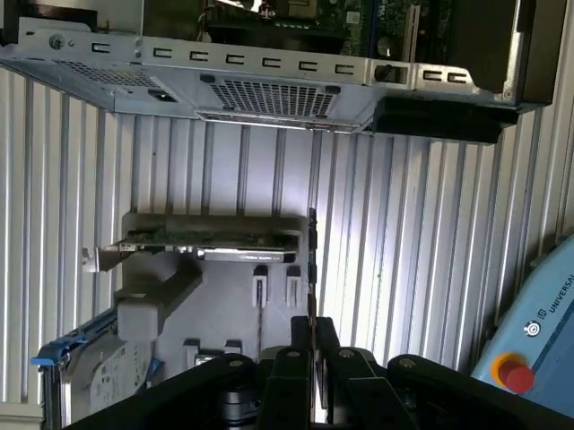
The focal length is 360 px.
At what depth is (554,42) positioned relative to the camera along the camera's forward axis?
8.37 inches

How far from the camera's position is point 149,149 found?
1.256 ft

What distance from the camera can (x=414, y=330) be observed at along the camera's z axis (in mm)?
404

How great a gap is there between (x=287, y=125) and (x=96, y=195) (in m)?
0.22

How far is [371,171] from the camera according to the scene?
1.263ft

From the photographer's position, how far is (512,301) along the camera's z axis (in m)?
0.40

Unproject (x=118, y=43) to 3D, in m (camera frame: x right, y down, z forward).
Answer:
(-0.102, -0.106, 0.211)

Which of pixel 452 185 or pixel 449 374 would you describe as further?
pixel 452 185

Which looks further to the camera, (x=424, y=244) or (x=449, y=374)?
(x=424, y=244)

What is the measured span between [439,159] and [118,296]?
0.36 m

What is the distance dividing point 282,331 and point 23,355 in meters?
0.30

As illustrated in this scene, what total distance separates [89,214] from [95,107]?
0.380 feet

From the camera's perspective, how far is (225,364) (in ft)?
0.35

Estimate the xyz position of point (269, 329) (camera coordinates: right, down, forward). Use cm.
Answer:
(-2.0, 12.3, 39.5)

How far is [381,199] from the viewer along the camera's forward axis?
38.9 centimetres

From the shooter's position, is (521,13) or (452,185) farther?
(452,185)

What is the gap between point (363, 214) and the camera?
0.39 meters

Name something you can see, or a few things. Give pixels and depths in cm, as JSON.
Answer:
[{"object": "grey parts holder", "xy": [225, 296], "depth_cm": 39.1}]
